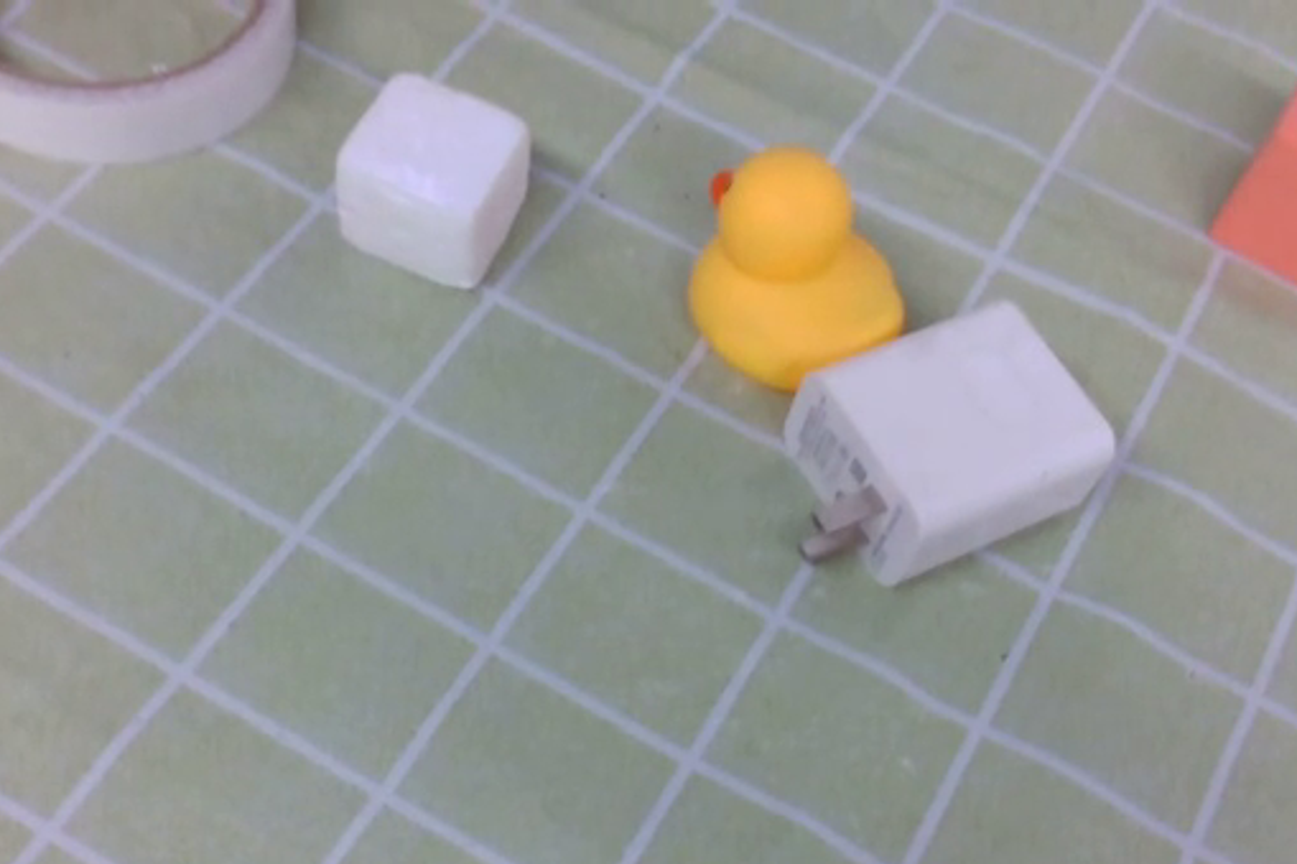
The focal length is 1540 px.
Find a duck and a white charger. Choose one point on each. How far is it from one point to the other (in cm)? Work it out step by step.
Duck: pixel (793, 294), depth ≈ 36.0 cm
White charger: pixel (946, 439), depth ≈ 33.8 cm
Difference in the image plane ≈ 4.7 cm
Depth difference = 36.0 − 33.8 = 2.2 cm
Total distance = √(difference in the image plane² + depth difference²) = √(4.7² + 2.2²) = 5.2 cm
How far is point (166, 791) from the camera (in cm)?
31.2
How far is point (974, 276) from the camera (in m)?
0.401
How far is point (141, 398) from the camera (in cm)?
35.5
